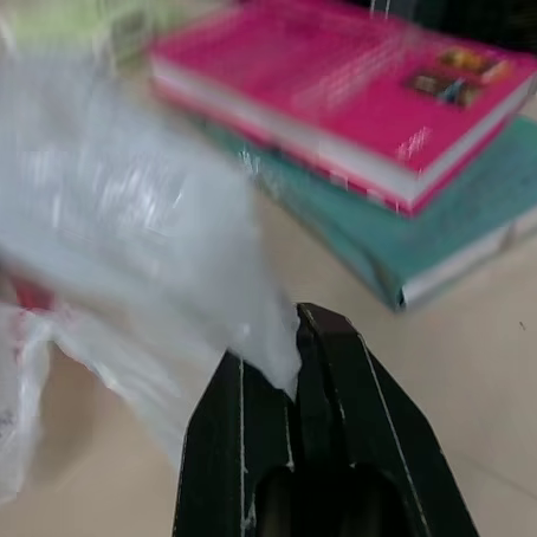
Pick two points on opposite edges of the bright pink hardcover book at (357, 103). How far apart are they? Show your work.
True size ≈ 23.8 cm
Edge pixels: (154, 47), (487, 140)
Size in pixels = √((487 - 154)² + (140 - 47)²) = 346 px
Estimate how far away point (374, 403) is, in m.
0.064
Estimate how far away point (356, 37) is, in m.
0.341
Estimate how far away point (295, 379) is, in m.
0.068
